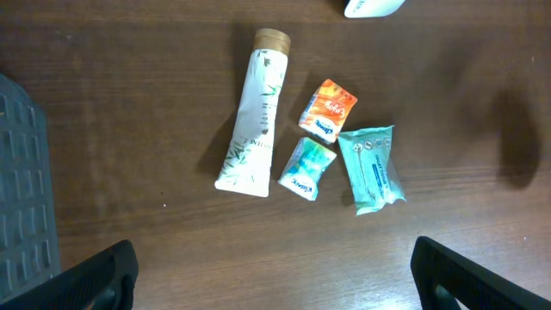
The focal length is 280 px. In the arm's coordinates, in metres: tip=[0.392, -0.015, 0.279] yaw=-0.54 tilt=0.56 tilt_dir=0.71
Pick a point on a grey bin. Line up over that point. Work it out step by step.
Grey bin: at (29, 250)
Where the gripper would land: (233, 196)
Gap right in the picture ≈ -0.195 m
Gap up in the picture ≈ -0.047 m
Picture right, in the arm's axes = (cos(yaw), sin(yaw)) = (cos(-0.54), sin(-0.54)) = (0.858, -0.514)
Picture up, in the arm's axes = (-sin(yaw), cos(yaw)) = (0.514, 0.858)
Move = gap right · picture right + gap up · picture up = -0.195 · (0.858, -0.514) + (-0.047) · (0.514, 0.858) = (-0.191, 0.060) m
New position = tip + move = (0.392, -0.015) + (-0.191, 0.060) = (0.201, 0.045) m
Distance to move = √((-0.191)² + 0.060²) = 0.200 m
Lined up to begin with (within 0.02 m)? 0.200 ≥ 0.02, so no
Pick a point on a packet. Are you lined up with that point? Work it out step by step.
Packet: at (364, 143)
Where the gripper would land: (233, 196)
Gap right in the picture ≈ 0.176 m
Gap up in the picture ≈ 0.074 m
Picture right, in the arm's axes = (cos(yaw), sin(yaw)) = (cos(-0.54), sin(-0.54)) = (0.858, -0.514)
Picture up, in the arm's axes = (-sin(yaw), cos(yaw)) = (0.514, 0.858)
Move = gap right · picture right + gap up · picture up = 0.176 · (0.858, -0.514) + 0.074 · (0.514, 0.858) = (0.189, -0.027) m
New position = tip + move = (0.392, -0.015) + (0.189, -0.027) = (0.581, -0.042) m
Distance to move = √(0.189² + (-0.027)²) = 0.191 m
Lined up (within 0.02 m)? 0.191 ≥ 0.02, so no
